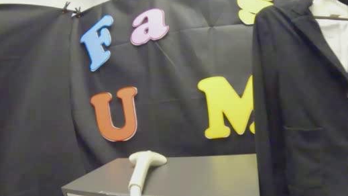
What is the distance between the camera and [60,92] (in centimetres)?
129.0

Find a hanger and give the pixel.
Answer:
[324,2]

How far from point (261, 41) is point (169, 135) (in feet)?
2.341

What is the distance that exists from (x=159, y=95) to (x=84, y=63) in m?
0.675

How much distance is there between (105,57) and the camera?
1312 mm

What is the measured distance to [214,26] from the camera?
105.5 cm

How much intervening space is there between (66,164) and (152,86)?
30.02 inches

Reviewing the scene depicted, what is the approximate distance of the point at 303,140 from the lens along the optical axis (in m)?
0.446

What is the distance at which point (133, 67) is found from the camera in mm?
1224

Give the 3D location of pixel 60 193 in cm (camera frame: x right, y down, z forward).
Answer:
(-71.5, 55.2, 101.1)

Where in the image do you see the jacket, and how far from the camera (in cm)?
(335, 116), 41.3 cm

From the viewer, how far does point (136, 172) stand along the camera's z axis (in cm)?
51.9

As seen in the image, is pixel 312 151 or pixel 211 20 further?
pixel 211 20

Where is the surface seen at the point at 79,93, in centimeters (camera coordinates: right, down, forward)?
(-64.1, -6.5, 134.7)

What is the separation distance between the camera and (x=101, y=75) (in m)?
1.309

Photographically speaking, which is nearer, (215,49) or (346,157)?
(346,157)

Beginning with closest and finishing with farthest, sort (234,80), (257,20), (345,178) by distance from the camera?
(345,178)
(257,20)
(234,80)

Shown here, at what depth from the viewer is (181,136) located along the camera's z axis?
1.058 m

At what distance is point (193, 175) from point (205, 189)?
0.109 metres
